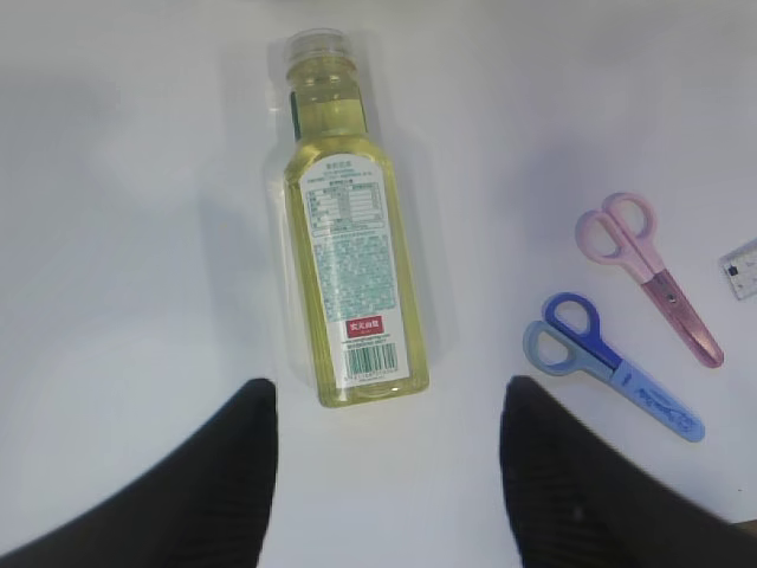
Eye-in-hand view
> How long is the bottle at (x=343, y=204), measured along its longest visible side, in m?
It's about 0.202 m long.
> Estimate the true distance between the blue scissors at (x=589, y=355) and the pink scissors at (x=634, y=253). Use m.
Approximately 0.071 m.
> Across, is the bottle at (x=343, y=204) bigger than 0.038 m? Yes or no?
Yes.
